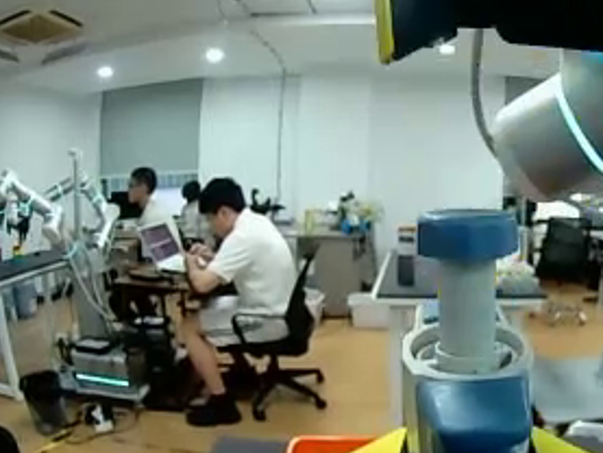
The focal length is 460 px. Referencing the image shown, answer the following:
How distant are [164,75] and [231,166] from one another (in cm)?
145.8

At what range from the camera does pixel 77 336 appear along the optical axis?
2.764 metres

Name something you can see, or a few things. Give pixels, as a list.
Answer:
- pipette (464, 436)

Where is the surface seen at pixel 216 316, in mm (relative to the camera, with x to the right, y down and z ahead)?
(-453, 445, 2332)

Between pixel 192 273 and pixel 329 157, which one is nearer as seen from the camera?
pixel 192 273

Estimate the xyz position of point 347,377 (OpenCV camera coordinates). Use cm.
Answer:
(25.7, 94.6, 280.4)

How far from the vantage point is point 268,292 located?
7.553 ft

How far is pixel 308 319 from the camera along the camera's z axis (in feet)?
8.075

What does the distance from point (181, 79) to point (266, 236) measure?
4.136m

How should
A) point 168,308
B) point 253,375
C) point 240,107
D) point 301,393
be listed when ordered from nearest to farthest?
point 301,393 → point 253,375 → point 168,308 → point 240,107

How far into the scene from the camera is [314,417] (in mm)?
2314

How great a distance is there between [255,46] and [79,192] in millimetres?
2379

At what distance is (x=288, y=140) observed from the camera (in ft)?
18.268

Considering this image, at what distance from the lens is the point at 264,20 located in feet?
12.202

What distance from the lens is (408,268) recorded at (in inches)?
76.87

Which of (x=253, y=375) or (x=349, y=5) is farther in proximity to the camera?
(x=349, y=5)

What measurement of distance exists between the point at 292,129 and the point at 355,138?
870 mm

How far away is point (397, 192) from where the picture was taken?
521.1cm
